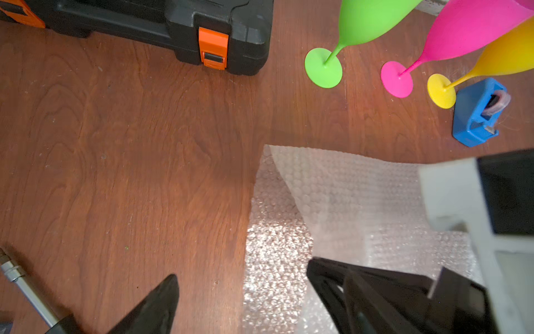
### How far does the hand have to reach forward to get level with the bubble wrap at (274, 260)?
4.6 inches.

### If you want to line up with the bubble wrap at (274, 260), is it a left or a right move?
Right.

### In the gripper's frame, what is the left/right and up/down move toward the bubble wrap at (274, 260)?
0.5 inches to the right, then 5.2 inches down.

